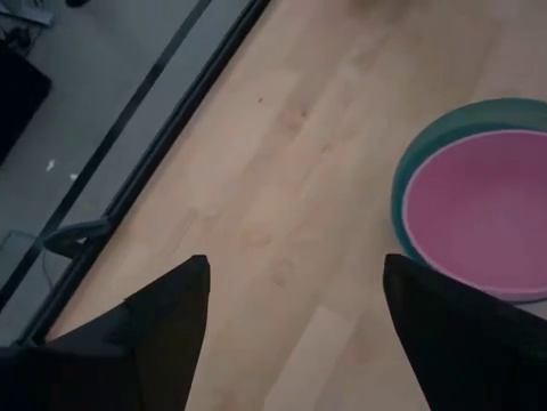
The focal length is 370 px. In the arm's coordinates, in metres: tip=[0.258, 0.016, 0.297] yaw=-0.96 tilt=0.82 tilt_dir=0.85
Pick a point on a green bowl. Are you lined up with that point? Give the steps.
Green bowl: at (504, 113)
Spot straight below the gripper: (353, 350)
Gap right in the image ~ 0.137 m
Gap up in the image ~ 0.158 m
Image right, in the arm's axes = (cos(yaw), sin(yaw)) = (cos(-0.96), sin(-0.96)) = (0.574, -0.819)
Image up, in the arm's axes = (-sin(yaw), cos(yaw)) = (0.819, 0.574)
Move = gap right * image right + gap up * image up = 0.137 * (0.574, -0.819) + 0.158 * (0.819, 0.574) = (0.208, -0.022) m
Target = tip + move = (0.258, 0.016) + (0.208, -0.022) = (0.466, -0.006) m
Distance to move = sqrt(0.208**2 + (-0.022)**2) = 0.209 m
Lined up (within 0.02 m)? 0.209 >= 0.02, so no
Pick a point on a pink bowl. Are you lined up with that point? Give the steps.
Pink bowl: at (516, 203)
Spot straight below the gripper: (353, 350)
Gap right in the image ~ 0.137 m
Gap up in the image ~ 0.092 m
Image right, in the arm's axes = (cos(yaw), sin(yaw)) = (cos(-0.96), sin(-0.96)) = (0.574, -0.819)
Image up, in the arm's axes = (-sin(yaw), cos(yaw)) = (0.819, 0.574)
Move = gap right * image right + gap up * image up = 0.137 * (0.574, -0.819) + 0.092 * (0.819, 0.574) = (0.154, -0.059) m
Target = tip + move = (0.258, 0.016) + (0.154, -0.059) = (0.412, -0.043) m
Distance to move = sqrt(0.154**2 + (-0.059)**2) = 0.165 m
Lined up (within 0.02 m)? 0.165 >= 0.02, so no
